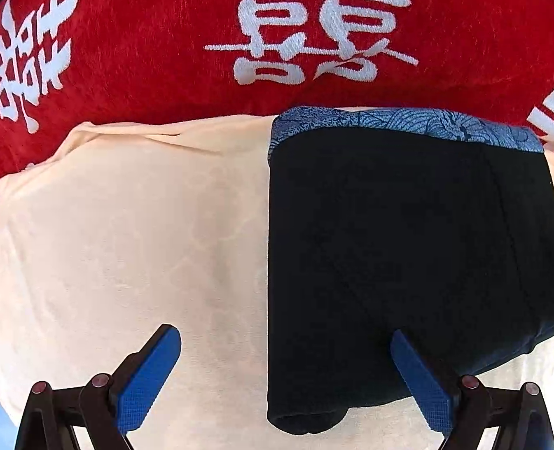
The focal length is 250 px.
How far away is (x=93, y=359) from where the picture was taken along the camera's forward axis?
6.84 inches

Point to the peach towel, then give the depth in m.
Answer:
[118, 240], 0.217 m

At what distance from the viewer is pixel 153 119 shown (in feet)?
0.81

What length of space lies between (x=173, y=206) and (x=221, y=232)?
56mm

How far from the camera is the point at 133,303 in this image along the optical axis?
0.20 metres

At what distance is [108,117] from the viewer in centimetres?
23.7

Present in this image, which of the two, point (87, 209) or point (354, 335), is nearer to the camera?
point (354, 335)

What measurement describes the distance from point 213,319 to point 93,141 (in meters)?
0.27

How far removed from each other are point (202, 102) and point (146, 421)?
1.035 feet

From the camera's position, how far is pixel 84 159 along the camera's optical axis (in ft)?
0.82

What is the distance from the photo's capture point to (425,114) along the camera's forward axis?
15.5 cm

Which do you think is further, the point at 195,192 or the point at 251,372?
the point at 195,192

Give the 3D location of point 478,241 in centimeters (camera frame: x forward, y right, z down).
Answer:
(12.0, 12.3, 0.6)

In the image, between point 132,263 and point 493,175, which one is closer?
point 493,175

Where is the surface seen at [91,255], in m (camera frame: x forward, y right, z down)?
(0.212, -0.192, 0.025)

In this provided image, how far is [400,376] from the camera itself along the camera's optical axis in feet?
0.31

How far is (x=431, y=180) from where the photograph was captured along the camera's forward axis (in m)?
0.14

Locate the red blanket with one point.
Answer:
(138, 34)

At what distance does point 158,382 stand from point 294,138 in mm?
155
